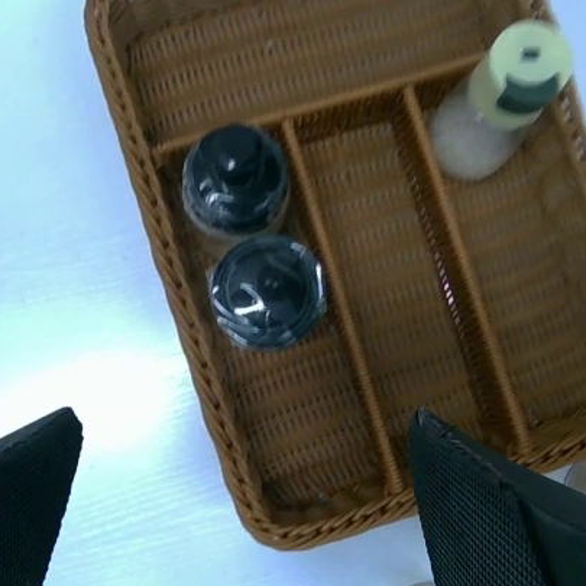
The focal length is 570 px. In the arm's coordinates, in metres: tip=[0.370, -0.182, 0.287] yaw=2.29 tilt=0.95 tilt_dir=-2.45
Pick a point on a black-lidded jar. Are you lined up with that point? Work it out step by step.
Black-lidded jar: at (268, 281)
Where the gripper would land if lowered vertically: (240, 400)
Gap right in the image ≈ 0.014 m
Gap up in the image ≈ 0.065 m
Image right, in the arm's axes = (cos(yaw), sin(yaw)) = (cos(2.29), sin(2.29)) = (-0.659, 0.752)
Image up, in the arm's axes = (-sin(yaw), cos(yaw)) = (-0.752, -0.659)
Move = gap right × image right + gap up × image up = 0.014 × (-0.659, 0.752) + 0.065 × (-0.752, -0.659) = (-0.058, -0.032) m
Target = tip + move = (0.370, -0.182) + (-0.058, -0.032) = (0.312, -0.214) m
Distance to move = √((-0.058)² + (-0.032)²) = 0.066 m
Lined up (within 0.02 m)? 0.066 ≥ 0.02, so no
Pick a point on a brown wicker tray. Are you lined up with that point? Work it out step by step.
Brown wicker tray: at (547, 362)
Where the gripper would land if lowered vertically: (240, 400)
Gap right in the image ≈ 0.226 m
Gap up in the image ≈ 0.030 m
Image right, in the arm's axes = (cos(yaw), sin(yaw)) = (cos(2.29), sin(2.29)) = (-0.659, 0.752)
Image up, in the arm's axes = (-sin(yaw), cos(yaw)) = (-0.752, -0.659)
Move = gap right × image right + gap up × image up = 0.226 × (-0.659, 0.752) + 0.030 × (-0.752, -0.659) = (-0.171, 0.150) m
Target = tip + move = (0.370, -0.182) + (-0.171, 0.150) = (0.199, -0.032) m
Distance to move = √((-0.171)² + 0.150²) = 0.227 m
Lined up (within 0.02 m)? 0.227 ≥ 0.02, so no
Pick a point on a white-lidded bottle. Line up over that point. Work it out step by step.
White-lidded bottle: at (483, 119)
Where the gripper would land if lowered vertically: (240, 400)
Gap right in the image ≈ 0.145 m
Gap up in the image ≈ 0.172 m
Image right, in the arm's axes = (cos(yaw), sin(yaw)) = (cos(2.29), sin(2.29)) = (-0.659, 0.752)
Image up, in the arm's axes = (-sin(yaw), cos(yaw)) = (-0.752, -0.659)
Move = gap right × image right + gap up × image up = 0.145 × (-0.659, 0.752) + 0.172 × (-0.752, -0.659) = (-0.225, -0.004) m
Target = tip + move = (0.370, -0.182) + (-0.225, -0.004) = (0.145, -0.186) m
Distance to move = √((-0.225)² + (-0.004)²) = 0.225 m
Lined up before moving (within 0.02 m)? 0.225 ≥ 0.02, so no
